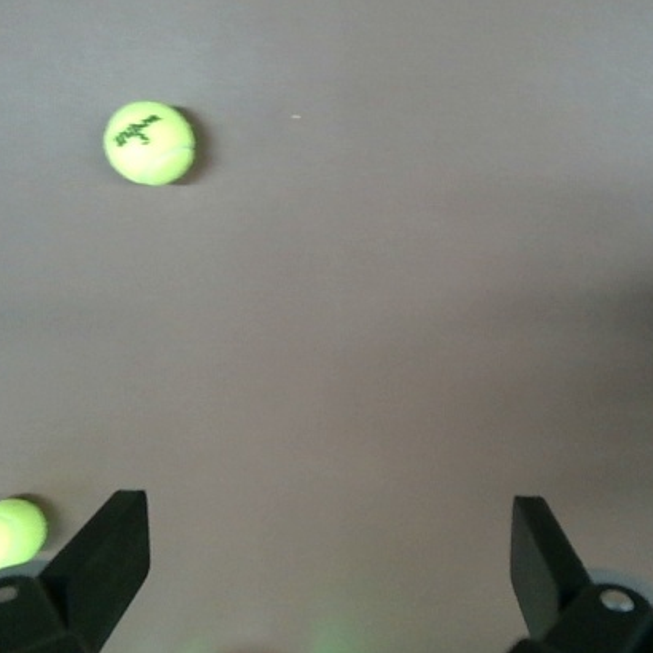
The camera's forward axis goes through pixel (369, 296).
1. What is the camera-relative position of the tennis ball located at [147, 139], in inches, with the axes x forward, y left, z up?
(19.2, 6.9, 4.9)
